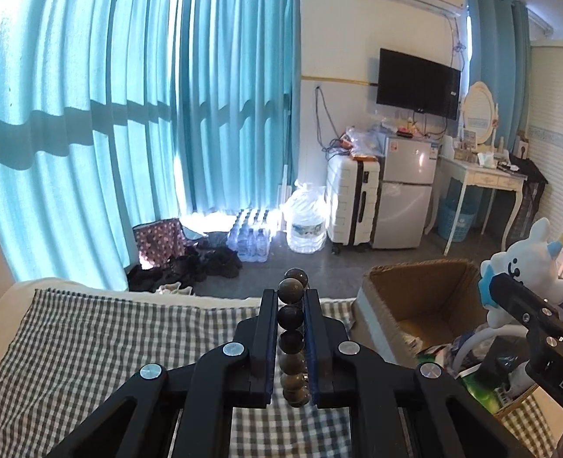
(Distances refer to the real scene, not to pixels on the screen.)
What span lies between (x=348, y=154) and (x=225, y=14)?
55.87 inches

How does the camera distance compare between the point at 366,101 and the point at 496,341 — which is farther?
the point at 366,101

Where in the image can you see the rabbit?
(521, 275)

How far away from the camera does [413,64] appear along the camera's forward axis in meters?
1.518

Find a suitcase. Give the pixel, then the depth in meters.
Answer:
(353, 205), 1.678 meters

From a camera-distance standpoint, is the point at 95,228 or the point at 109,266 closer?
the point at 95,228

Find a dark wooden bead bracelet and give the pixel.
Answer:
(292, 334)

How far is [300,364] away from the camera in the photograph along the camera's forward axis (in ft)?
0.376

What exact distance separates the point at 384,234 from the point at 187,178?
1547 millimetres

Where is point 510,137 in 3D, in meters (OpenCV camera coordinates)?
(2.097, -0.845, 1.689)

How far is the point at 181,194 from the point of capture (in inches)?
81.24

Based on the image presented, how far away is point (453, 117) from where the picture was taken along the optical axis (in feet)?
5.544

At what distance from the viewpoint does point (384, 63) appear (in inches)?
60.40

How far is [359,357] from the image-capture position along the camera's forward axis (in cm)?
7.6

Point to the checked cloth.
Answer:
(80, 349)

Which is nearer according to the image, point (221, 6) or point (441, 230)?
point (221, 6)

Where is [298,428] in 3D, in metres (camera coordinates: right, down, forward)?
(0.022, 0.285, 0.308)

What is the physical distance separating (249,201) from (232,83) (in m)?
0.943

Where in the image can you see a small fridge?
[405,192]

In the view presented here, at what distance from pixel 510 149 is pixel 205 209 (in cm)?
285.7

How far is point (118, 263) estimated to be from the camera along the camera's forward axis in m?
1.175

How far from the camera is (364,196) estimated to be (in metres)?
1.648

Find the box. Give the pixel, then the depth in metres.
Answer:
(420, 293), 0.426 metres
